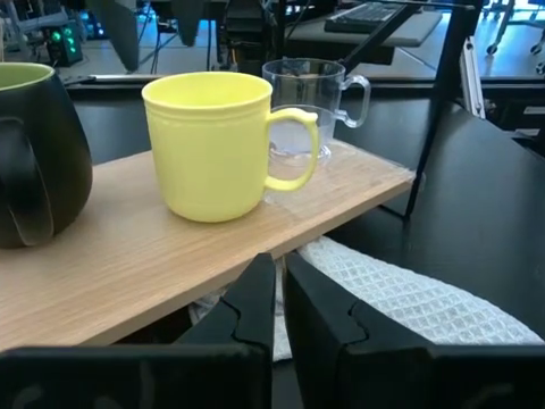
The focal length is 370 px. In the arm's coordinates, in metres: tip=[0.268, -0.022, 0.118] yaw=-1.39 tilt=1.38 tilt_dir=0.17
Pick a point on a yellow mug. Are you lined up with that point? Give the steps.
Yellow mug: pixel (214, 143)
Spot straight below the gripper: below the picture
Error right in the picture ≈ -0.030 m
Error up in the picture ≈ 0.144 m
Picture right, in the arm's axes = (cos(yaw), sin(yaw)) = (cos(-1.39), sin(-1.39)) = (0.180, -0.984)
Picture up, in the arm's axes = (-sin(yaw), cos(yaw)) = (0.984, 0.180)
Move = error right · picture right + error up · picture up = -0.030 · (0.180, -0.984) + 0.144 · (0.984, 0.180) = (0.136, 0.055) m
Goal = tip + move = (0.268, -0.022) + (0.136, 0.055) = (0.404, 0.033) m
Length of the move = √(0.136² + 0.055²) = 0.147 m
Lined up (within 0.02 m)? 0.147 ≥ 0.02, so no
